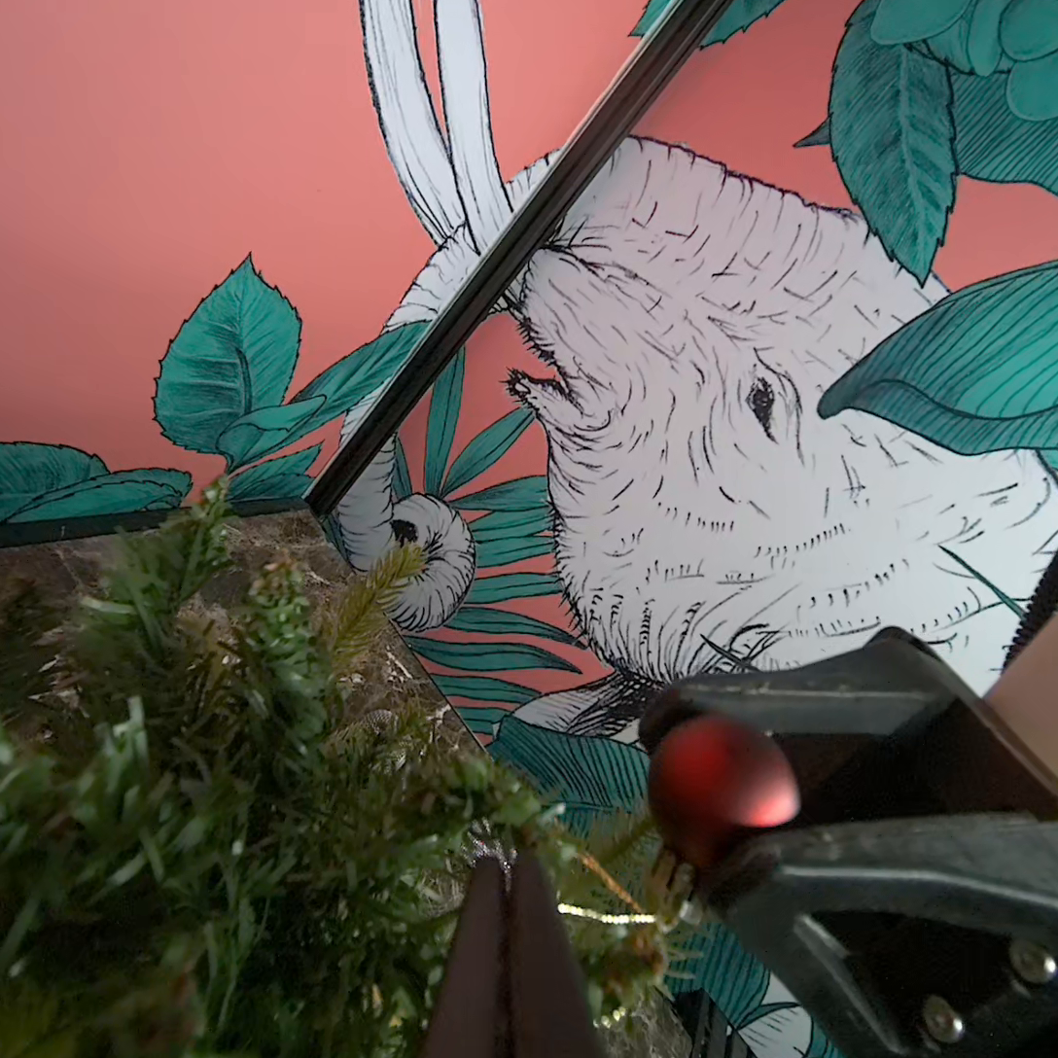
1. Please report the distance between the lens and the dark-red ball seen at (721, 779). Roughly is fine. Use a full sentence.
In this image, the depth of the dark-red ball seen at (721, 779) is roughly 11 cm.
